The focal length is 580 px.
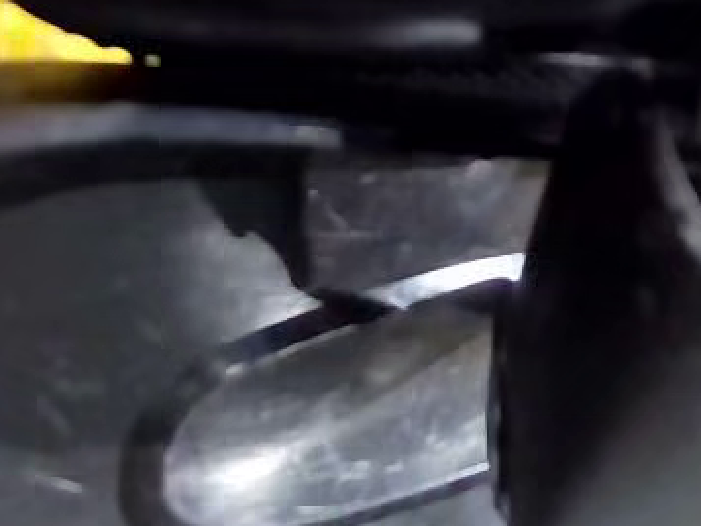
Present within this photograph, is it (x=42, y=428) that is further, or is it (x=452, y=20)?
(x=42, y=428)

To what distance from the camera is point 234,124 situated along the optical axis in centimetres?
6.5

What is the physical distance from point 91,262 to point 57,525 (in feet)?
0.144

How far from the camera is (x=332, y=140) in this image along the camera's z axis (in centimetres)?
6.9

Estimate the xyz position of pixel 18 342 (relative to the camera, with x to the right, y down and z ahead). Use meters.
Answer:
(-0.040, 0.009, 0.079)

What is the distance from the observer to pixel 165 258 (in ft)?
0.256

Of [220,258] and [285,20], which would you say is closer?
[285,20]

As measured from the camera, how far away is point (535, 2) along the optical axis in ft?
0.156

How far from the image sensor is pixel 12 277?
0.074 m

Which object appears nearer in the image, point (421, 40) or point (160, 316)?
point (421, 40)

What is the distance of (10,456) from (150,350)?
0.88 inches

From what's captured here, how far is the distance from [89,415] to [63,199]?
0.033 metres

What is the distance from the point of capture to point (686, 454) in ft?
0.181

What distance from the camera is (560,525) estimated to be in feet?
0.233

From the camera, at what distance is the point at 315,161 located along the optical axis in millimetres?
71

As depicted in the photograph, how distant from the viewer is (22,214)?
0.070 m

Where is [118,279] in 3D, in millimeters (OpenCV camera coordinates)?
(-28, 2, 78)

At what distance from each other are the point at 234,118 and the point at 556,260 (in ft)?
0.124

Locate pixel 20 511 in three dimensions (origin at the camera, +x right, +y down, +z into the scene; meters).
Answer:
(-0.045, 0.034, 0.092)

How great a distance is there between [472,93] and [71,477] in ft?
0.253
